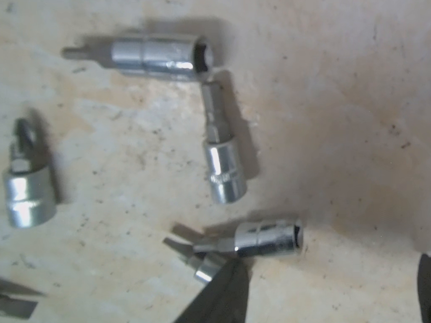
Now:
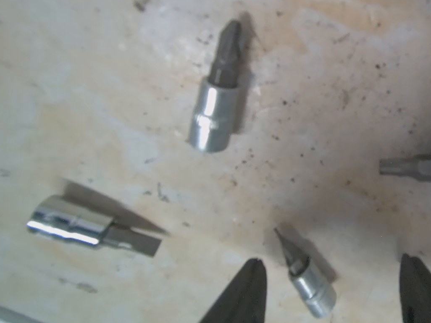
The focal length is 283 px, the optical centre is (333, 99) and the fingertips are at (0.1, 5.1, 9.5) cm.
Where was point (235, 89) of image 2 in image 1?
[40, 171]
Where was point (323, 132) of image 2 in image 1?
[135, 190]
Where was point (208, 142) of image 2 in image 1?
[33, 218]
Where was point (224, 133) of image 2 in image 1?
[49, 207]
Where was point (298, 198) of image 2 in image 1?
[139, 248]
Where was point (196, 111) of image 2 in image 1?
[7, 199]
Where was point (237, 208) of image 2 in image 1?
[93, 264]
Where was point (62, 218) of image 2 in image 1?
out of view
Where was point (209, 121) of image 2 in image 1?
[25, 202]
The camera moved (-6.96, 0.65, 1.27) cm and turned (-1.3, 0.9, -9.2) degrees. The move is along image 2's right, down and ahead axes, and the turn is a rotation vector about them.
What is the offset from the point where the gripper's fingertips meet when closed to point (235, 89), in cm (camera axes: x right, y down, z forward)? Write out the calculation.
Match in image 1: (40, 171)
Lens distortion: small
With the camera's turn undone = (40, 171) rotated by (1.3, -0.9, 9.2) degrees = (24, 117)
Parallax in x = 24 - 235 = -211 px
Pixels from centre = 24 - 333 = -309 px
Depth = (focal length × move right - pixels from centre × move ahead) / parallax = (283 × (-6.96) - (-309) × 1.27) / (-211) = (-1969.68 - (-392.43)) / (-211) = -1577.25 / (-211) = 7.5 cm
Right of the camera = (x - centre x) × depth / focal length = (235 - 333) × 7.5 / 283 = -2.6 cm
Down from the camera = (y - centre y) × depth / focal length = (89 - 99) × 7.5 / 283 = -0.3 cm
From the fingertips = (right, down, depth) - fingertips = (-2.6, -0.3, 7.5) - (0.1, 5.1, 9.5) = (-2.7, -5.4, -2.0) cm
Between the fingers? no
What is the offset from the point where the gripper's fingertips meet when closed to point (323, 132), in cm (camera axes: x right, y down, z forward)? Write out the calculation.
Match in image 1: (135, 190)
Lens distortion: small
With the camera's turn undone = (135, 190) rotated by (1.3, -0.9, 9.2) degrees = (118, 151)
Parallax in x = 118 - 323 = -205 px
Pixels from centre = 118 - 333 = -215 px
Depth = (focal length × move right - pixels from centre × move ahead) / parallax = (283 × (-6.96) - (-215) × 1.27) / (-205) = (-1969.68 - (-273.05)) / (-205) = -1696.63 / (-205) = 8.3 cm
Right of the camera = (x - centre x) × depth / focal length = (323 - 333) × 8.3 / 283 = -0.3 cm
Down from the camera = (y - centre y) × depth / focal length = (132 - 99) × 8.3 / 283 = 1.0 cm
From the fingertips = (right, down, depth) - fingertips = (-0.3, 1.0, 8.3) - (0.1, 5.1, 9.5) = (-0.4, -4.1, -1.2) cm
Between the fingers? no
